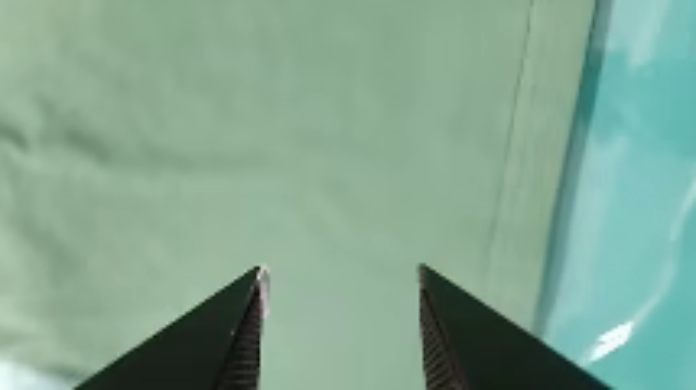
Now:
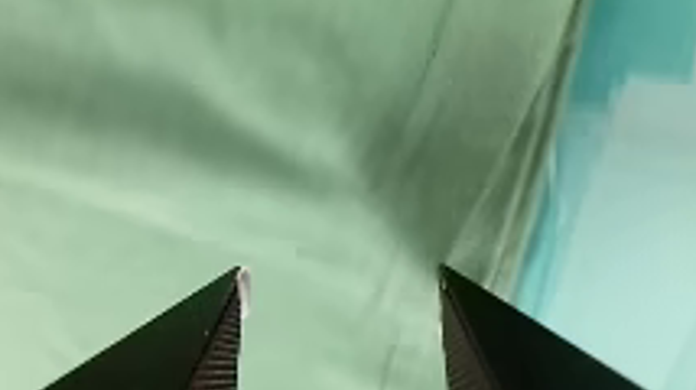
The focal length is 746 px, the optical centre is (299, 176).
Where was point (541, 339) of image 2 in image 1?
on the gripper
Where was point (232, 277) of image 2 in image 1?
on the gripper
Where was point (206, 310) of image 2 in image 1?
on the gripper
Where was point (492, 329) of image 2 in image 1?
on the gripper
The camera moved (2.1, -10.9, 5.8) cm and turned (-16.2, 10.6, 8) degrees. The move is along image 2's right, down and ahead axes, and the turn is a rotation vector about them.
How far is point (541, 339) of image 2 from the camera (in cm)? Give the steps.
In image 1: it moves with the camera, so can't triangulate
Depth by eye: about 13.1 cm
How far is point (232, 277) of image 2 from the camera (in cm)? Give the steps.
In image 1: it moves with the camera, so can't triangulate
Depth by eye: about 15.9 cm
